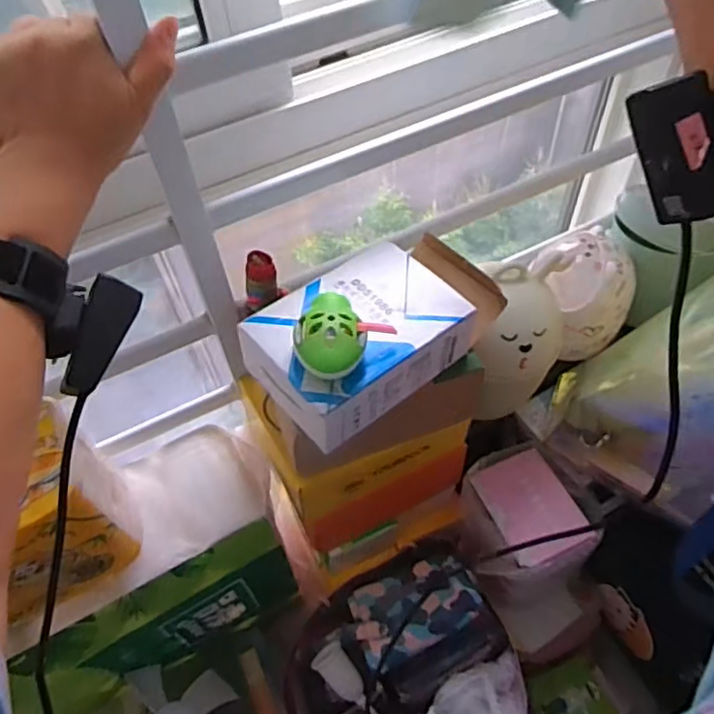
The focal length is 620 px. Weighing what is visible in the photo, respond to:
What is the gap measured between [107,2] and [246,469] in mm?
430

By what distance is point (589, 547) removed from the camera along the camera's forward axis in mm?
668

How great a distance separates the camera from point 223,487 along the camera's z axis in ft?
2.020

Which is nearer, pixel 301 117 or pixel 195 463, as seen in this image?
pixel 301 117

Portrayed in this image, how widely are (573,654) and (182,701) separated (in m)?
0.491

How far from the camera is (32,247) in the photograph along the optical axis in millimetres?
322

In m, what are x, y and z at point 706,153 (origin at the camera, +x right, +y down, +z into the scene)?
(0.167, -0.097, 0.295)

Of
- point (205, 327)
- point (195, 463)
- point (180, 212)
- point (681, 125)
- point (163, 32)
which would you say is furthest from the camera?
point (195, 463)

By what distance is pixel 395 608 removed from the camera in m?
0.677

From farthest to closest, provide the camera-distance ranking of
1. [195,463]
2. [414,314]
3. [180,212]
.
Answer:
[195,463] > [414,314] > [180,212]

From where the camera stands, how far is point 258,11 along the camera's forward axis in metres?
0.446

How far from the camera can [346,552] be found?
696 mm

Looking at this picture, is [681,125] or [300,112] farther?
[300,112]

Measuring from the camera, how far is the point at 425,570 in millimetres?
698

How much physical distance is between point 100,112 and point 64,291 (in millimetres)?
105

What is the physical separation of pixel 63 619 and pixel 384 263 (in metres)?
0.422

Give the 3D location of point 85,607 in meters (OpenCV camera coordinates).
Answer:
(-0.243, 0.224, 0.552)

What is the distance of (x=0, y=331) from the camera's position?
29.7cm

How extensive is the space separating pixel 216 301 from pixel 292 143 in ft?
0.515

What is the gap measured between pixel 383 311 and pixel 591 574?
0.478 meters

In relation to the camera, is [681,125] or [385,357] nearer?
[681,125]

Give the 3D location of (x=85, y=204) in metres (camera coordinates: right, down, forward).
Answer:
(-0.161, -0.090, 0.365)

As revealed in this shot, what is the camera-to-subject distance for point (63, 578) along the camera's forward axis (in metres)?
0.517
